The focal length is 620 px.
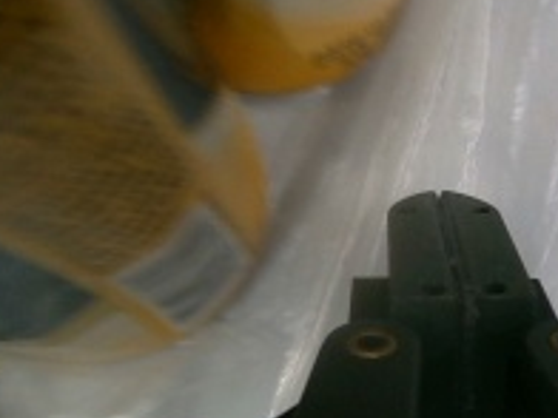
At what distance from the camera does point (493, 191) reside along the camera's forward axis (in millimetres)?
134

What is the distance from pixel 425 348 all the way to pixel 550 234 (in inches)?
2.73

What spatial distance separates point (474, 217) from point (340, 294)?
0.039 metres

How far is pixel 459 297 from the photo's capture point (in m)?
0.077

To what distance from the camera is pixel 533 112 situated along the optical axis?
0.464 ft

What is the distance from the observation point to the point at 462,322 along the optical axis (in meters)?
0.076

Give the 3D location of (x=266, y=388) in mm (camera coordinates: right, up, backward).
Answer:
(-2, -33, -114)

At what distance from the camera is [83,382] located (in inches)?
4.59

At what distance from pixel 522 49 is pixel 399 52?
3.4 centimetres

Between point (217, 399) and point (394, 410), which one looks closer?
point (394, 410)

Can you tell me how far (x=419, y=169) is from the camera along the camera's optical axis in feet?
0.442

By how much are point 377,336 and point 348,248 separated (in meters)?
0.056

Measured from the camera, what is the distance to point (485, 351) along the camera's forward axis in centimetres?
7.5

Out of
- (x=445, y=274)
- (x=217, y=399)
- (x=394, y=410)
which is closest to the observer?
(x=394, y=410)

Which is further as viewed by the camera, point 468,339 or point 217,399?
point 217,399

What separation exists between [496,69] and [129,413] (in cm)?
11.0

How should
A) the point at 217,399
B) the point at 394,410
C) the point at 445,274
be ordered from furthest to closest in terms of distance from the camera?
the point at 217,399 > the point at 445,274 > the point at 394,410

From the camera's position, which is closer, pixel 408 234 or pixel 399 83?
pixel 408 234

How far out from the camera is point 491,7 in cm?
15.0

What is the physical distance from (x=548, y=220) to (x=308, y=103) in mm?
59

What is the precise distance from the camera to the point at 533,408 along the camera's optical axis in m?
0.067

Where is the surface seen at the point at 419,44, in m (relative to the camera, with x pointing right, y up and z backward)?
(0.034, 0.039, -0.142)

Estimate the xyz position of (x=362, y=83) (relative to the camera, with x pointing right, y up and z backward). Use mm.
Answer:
(19, 28, -137)
